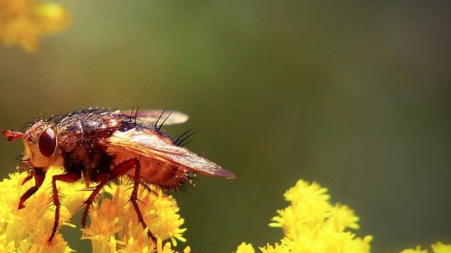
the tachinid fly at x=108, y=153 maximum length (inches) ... 0.5
